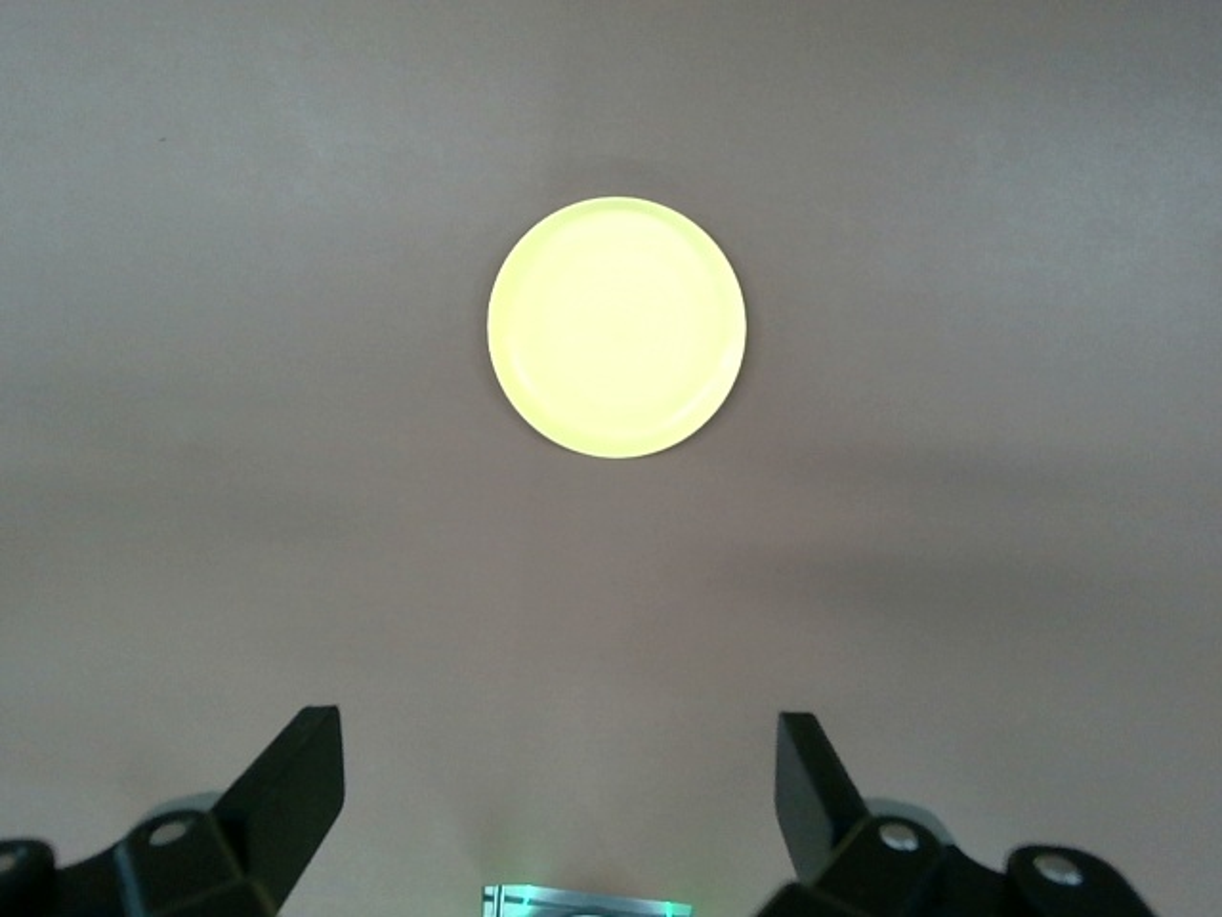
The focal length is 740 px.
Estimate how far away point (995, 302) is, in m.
0.53
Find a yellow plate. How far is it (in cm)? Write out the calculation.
Position in the image: (617, 316)
Edge pixels: (501, 269), (731, 385)
Span in pixels = √((731 − 501)² + (385 − 269)²) = 258 px
Real span ≈ 18.6 cm
Distance = focal length × real span ÷ span in pixels = 740 × 18.6 ÷ 258 = 53.3 cm
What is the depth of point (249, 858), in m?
0.11
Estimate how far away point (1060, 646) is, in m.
0.60
